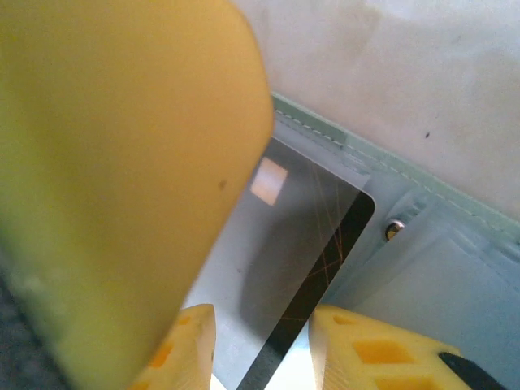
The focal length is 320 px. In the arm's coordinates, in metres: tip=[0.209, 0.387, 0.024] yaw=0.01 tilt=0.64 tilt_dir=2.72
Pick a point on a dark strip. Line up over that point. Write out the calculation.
Dark strip: pixel (341, 251)
Spot straight below the gripper: (281, 303)
Error right in the picture ≈ 0.018 m
Error up in the picture ≈ 0.021 m
Picture right, in the arm's axes = (cos(yaw), sin(yaw)) = (cos(0.01), sin(0.01)) = (1.000, 0.010)
Picture up, in the arm's axes = (-sin(yaw), cos(yaw)) = (-0.010, 1.000)
Move = error right × picture right + error up × picture up = 0.018 × (1.000, 0.010) + 0.021 × (-0.010, 1.000) = (0.018, 0.021) m
New position = tip + move = (0.209, 0.387) + (0.018, 0.021) = (0.227, 0.408) m
Distance to move = √(0.018² + 0.021²) = 0.028 m
Already lined up (within 0.02 m)? 0.028 ≥ 0.02, so no
